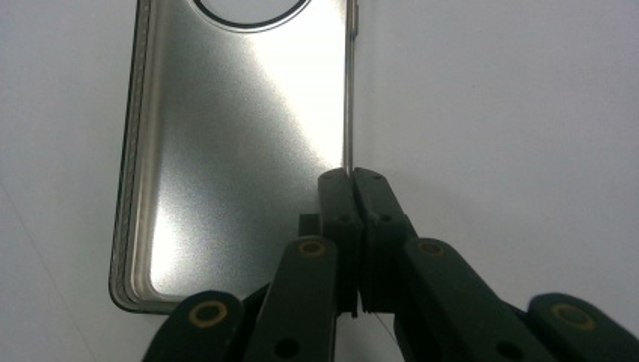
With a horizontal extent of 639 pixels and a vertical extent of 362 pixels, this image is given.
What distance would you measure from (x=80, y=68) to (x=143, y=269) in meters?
0.09

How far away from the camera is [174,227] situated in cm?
9.8

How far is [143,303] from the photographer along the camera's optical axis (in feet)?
0.31

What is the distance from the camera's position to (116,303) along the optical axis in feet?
0.31

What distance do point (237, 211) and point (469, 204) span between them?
74mm

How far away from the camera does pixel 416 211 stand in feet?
0.36

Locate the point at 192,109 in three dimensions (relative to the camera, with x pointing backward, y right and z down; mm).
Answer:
(-103, -40, -23)

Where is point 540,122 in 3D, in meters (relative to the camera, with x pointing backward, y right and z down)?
(-0.108, 0.074, -0.020)

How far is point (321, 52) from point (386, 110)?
0.03 m

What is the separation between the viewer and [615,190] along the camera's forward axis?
0.338ft

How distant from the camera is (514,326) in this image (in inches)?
2.06

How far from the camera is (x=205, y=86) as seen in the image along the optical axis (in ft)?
0.34

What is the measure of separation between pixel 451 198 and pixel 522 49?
5.8cm

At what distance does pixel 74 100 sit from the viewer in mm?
128

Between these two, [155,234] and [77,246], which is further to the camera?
[77,246]

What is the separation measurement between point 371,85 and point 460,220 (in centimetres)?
5.5

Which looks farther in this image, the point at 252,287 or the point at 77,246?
the point at 77,246

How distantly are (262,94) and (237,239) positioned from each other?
45 millimetres

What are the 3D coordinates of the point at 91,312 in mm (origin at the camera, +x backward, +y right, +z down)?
(-117, -82, 47)

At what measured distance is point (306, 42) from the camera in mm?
103
